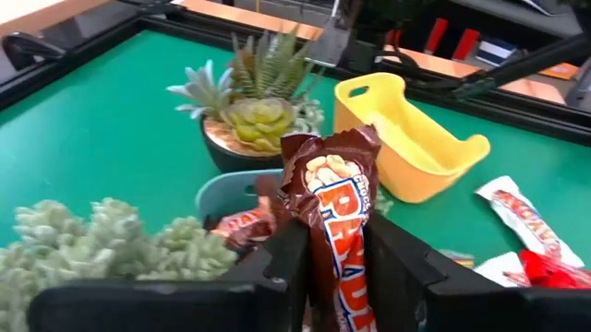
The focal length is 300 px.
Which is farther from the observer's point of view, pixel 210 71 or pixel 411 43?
pixel 411 43

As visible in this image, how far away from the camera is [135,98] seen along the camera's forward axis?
0.368 m

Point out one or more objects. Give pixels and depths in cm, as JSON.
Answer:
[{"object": "brown candy bar", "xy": [337, 185], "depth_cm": 9.4}]

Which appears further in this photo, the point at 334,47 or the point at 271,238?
the point at 334,47

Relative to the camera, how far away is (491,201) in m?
0.310

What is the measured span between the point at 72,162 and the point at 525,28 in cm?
87.2

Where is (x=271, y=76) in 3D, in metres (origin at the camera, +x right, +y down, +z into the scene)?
(-0.024, -0.083, 0.266)

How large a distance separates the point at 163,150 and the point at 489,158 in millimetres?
385

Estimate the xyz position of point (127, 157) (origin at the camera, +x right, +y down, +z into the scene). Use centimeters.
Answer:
(-17.4, -1.2, 30.3)

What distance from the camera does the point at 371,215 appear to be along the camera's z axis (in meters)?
0.096

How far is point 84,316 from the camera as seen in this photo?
3.7 centimetres

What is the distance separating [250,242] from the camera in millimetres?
208

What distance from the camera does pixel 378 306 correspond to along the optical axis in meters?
0.082

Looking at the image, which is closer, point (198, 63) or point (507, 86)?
point (198, 63)

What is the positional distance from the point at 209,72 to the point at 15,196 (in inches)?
7.97

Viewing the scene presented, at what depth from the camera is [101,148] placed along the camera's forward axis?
0.307 meters

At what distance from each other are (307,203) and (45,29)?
22.68 inches

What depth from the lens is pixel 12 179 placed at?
270 mm
